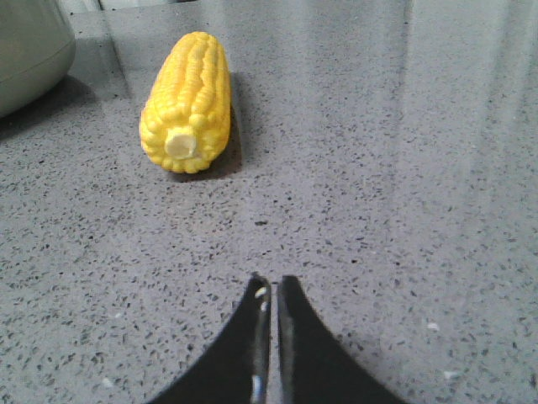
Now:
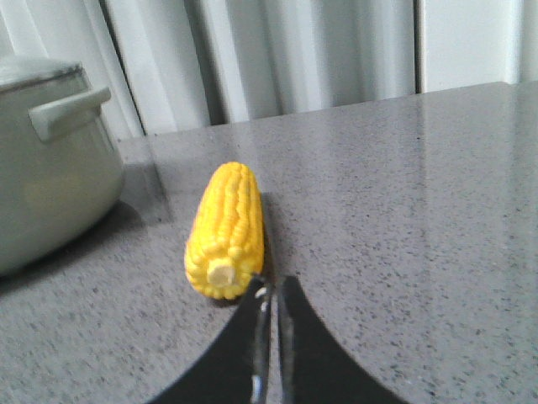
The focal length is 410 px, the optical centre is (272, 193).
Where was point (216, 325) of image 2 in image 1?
[175, 197]
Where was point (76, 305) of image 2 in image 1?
[19, 175]
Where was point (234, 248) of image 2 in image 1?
[196, 116]
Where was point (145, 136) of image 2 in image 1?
[102, 11]
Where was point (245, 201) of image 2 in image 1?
[210, 69]
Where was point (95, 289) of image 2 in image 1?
[41, 161]
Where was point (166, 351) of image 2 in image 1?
[120, 221]
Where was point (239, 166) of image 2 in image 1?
[207, 35]
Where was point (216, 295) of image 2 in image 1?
[175, 168]
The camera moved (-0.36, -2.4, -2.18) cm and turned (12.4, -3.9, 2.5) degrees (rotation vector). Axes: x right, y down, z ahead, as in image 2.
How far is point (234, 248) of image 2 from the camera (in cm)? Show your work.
Same point in image 1: (196, 116)
Lens distortion: small
Without the rotation = (196, 116) rotated by (-12.4, 3.9, -2.5) degrees = (224, 209)
Shift in y = 209 - 248 = -39 px
Pixels from centre = 209 - 193 = 16 px
Depth = (focal length * move down - pixels from centre * move ahead) / shift = (410 * (-2.4) - 16 * (-2.18)) / (-39) = (-984 - (-34.88)) / (-39) = -949.12 / (-39) = 24.3 cm
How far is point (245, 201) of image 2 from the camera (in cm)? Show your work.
Same point in image 1: (210, 69)
Lens distortion: small
Without the rotation = (210, 69) rotated by (-12.4, 3.9, -2.5) degrees = (237, 164)
Shift in y = 164 - 201 = -37 px
Pixels from centre = 164 - 193 = -29 px
Depth = (focal length * move down - pixels from centre * move ahead) / shift = (410 * (-2.4) - (-29) * (-2.18)) / (-37) = (-984 - 63.22) / (-37) = -1047.22 / (-37) = 28.3 cm
